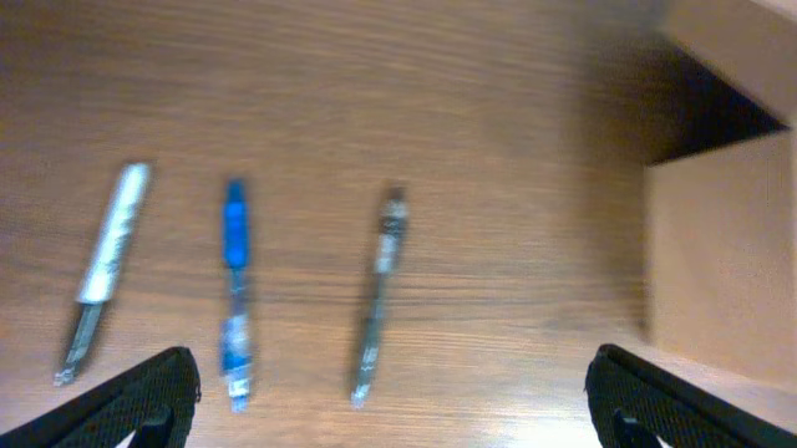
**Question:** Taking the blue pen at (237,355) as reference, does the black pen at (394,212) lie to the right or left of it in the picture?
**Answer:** right

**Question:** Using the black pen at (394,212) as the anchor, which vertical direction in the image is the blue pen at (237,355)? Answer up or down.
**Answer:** down

